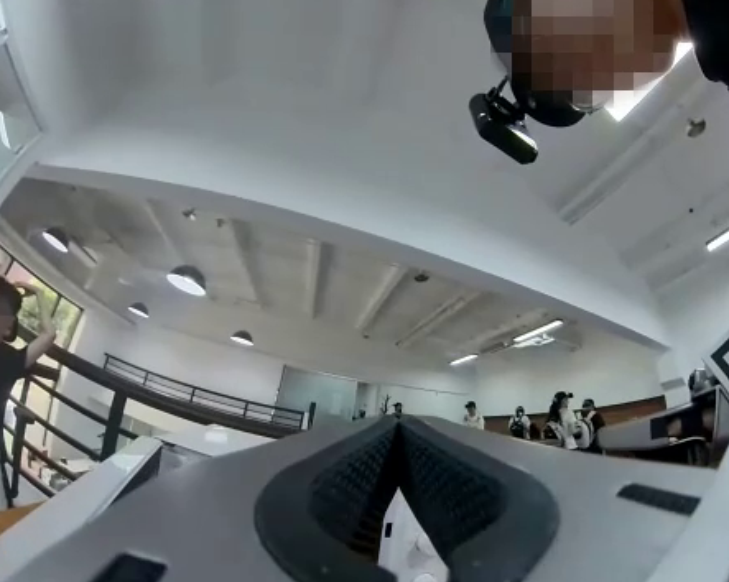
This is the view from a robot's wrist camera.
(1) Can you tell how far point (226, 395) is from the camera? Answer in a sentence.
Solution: The range from the camera to point (226, 395) is 4.39 m.
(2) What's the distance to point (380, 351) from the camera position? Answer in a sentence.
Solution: Point (380, 351) lies at roughly 5.74 m from the camera.
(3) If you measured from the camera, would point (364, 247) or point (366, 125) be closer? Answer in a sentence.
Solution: Of point (364, 247) and point (366, 125), nearest the camera position is point (364, 247).
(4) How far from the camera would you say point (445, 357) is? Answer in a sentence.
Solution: The camera sees point (445, 357) at a depth of 5.59 m.
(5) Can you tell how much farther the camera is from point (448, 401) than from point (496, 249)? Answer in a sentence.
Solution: Compared with point (496, 249), point (448, 401) is farther from the lens by 3.28 m.
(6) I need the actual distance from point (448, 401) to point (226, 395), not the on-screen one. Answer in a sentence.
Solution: From point (448, 401) to point (226, 395) it is 4.64 m.
